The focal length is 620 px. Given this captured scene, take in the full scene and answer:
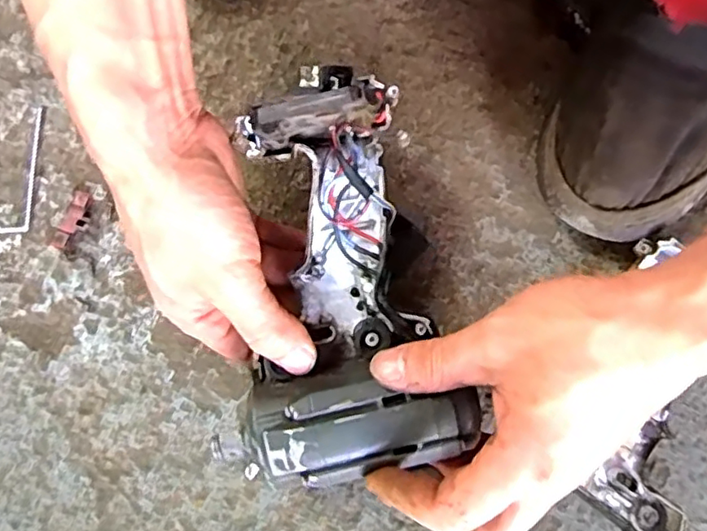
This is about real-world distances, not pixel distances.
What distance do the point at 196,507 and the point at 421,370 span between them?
167 mm

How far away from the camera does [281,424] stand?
0.985 feet

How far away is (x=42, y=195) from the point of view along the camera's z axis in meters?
0.400

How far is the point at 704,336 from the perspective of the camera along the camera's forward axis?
0.753 ft

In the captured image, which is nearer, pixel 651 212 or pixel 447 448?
pixel 447 448

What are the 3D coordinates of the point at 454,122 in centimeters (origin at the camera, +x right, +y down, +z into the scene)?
(6.7, -9.5, 41.2)

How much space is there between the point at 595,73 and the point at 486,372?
207 mm

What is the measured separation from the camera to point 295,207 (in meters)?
0.400

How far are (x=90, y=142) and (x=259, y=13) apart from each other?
0.209 m

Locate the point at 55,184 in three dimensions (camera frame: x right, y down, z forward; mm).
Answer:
(-193, -53, 403)

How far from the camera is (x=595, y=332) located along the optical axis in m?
0.240

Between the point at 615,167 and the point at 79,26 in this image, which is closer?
the point at 79,26

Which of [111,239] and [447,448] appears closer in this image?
[447,448]

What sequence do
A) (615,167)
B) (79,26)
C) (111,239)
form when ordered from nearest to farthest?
(79,26) → (615,167) → (111,239)

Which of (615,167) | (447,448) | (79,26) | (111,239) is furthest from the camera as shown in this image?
(111,239)

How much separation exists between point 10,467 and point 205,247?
204mm

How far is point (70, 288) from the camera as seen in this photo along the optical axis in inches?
15.21

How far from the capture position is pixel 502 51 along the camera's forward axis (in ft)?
1.404

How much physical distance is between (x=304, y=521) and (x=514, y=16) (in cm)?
36.0

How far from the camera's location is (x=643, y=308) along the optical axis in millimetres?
238

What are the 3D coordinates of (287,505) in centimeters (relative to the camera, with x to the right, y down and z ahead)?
(-3.8, 13.8, 35.6)

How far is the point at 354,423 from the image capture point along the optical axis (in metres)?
0.299
